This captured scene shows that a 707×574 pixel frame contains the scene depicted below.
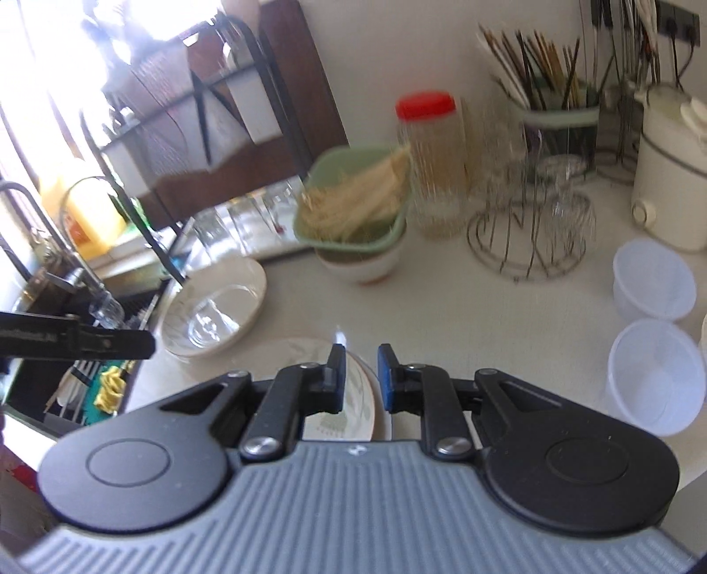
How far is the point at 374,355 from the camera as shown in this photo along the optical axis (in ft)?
1.124

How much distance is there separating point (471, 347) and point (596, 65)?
552 mm

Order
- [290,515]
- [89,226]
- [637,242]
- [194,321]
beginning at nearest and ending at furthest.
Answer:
1. [290,515]
2. [637,242]
3. [194,321]
4. [89,226]

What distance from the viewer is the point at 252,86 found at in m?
0.331

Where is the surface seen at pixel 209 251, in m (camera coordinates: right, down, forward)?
(-0.275, -0.042, 0.558)

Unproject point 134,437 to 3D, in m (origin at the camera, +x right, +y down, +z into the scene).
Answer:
(-0.046, 0.034, 0.049)

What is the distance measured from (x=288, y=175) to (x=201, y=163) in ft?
0.456

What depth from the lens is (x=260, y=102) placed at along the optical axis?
0.347 meters

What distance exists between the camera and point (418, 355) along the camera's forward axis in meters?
0.329

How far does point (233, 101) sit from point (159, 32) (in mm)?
150

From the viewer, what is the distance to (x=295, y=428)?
0.065 m

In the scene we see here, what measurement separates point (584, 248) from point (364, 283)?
11.91 inches

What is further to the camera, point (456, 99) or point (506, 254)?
point (456, 99)

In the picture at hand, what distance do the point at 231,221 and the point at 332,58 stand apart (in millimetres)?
324

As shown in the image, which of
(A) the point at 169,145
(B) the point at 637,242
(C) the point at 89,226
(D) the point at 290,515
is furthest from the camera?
(C) the point at 89,226

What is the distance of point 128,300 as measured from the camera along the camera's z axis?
595 mm

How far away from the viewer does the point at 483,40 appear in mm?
340

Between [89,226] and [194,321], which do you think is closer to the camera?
[194,321]

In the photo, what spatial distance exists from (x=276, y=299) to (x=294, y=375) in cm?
37.1

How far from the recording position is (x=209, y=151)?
0.399 meters

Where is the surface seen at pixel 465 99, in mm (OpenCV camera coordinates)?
(176, -289, 467)

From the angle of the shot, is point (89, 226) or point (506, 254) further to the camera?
point (89, 226)

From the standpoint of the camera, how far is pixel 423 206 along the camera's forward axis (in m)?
0.421
